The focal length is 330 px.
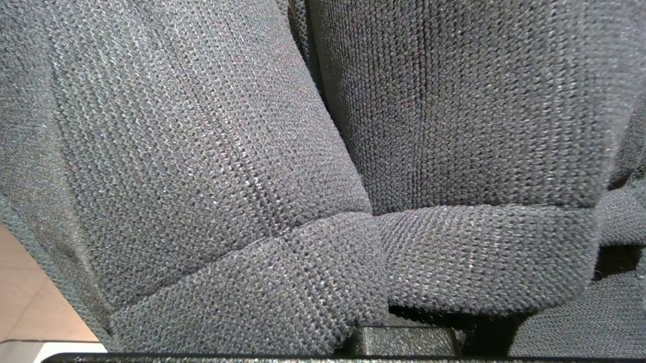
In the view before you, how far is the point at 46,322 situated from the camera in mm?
693

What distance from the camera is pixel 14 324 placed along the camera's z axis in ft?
2.264

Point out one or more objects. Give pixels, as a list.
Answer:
- slippers (323,150)
